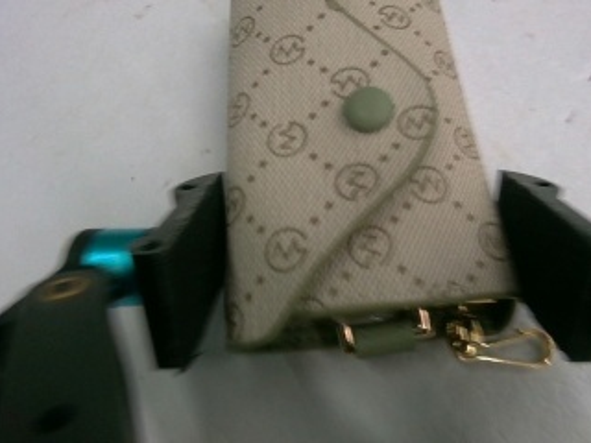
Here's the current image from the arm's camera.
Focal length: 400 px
the spot at pixel (237, 23) ↔ the beige monogrammed key pouch @ (357, 174) distance - 0.06 m
the spot at pixel (132, 37) z distance from camera - 0.13 m
the spot at pixel (218, 371) range from camera - 0.09 m
